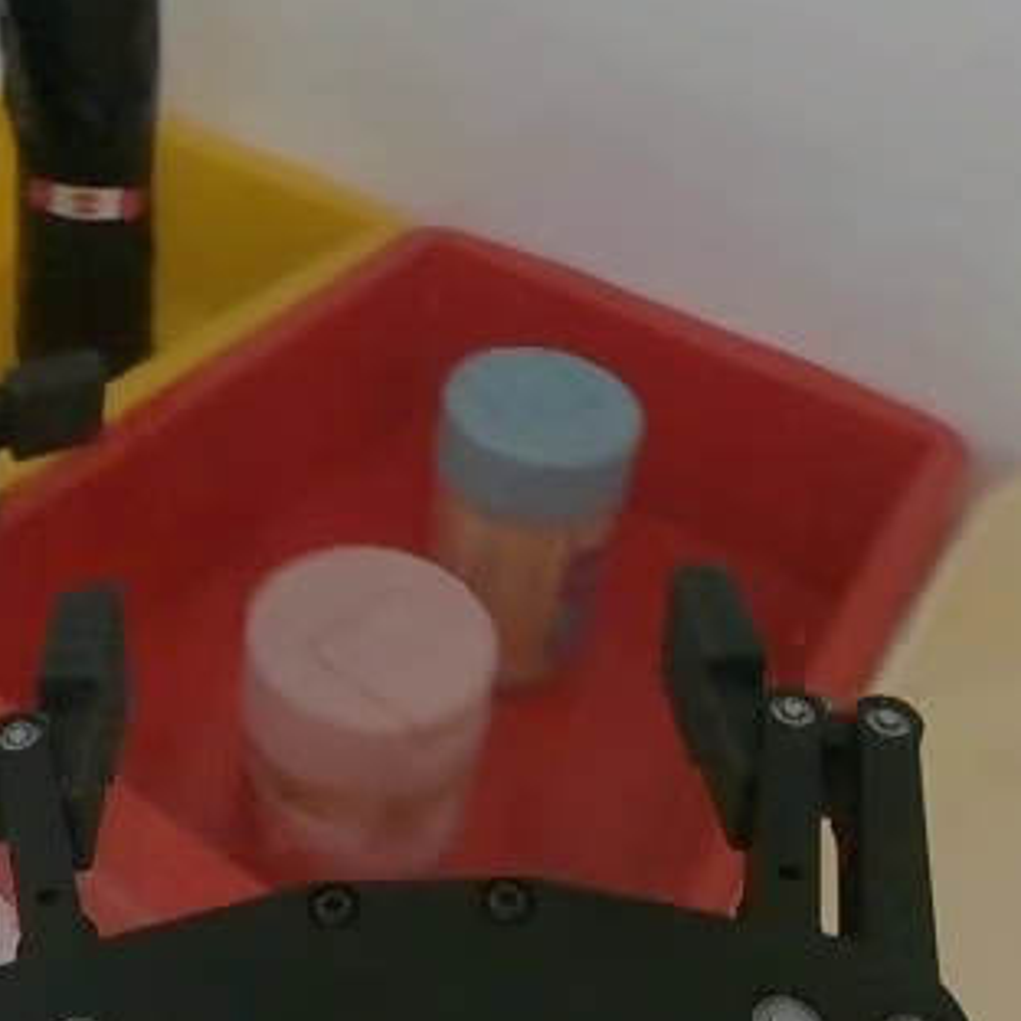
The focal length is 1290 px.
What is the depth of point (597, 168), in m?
0.381
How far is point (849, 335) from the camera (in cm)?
35.9
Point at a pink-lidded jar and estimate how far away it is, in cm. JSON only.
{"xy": [374, 649], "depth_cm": 24.4}
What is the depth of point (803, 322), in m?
0.364
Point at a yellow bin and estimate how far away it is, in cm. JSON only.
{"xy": [256, 230], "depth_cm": 44.5}
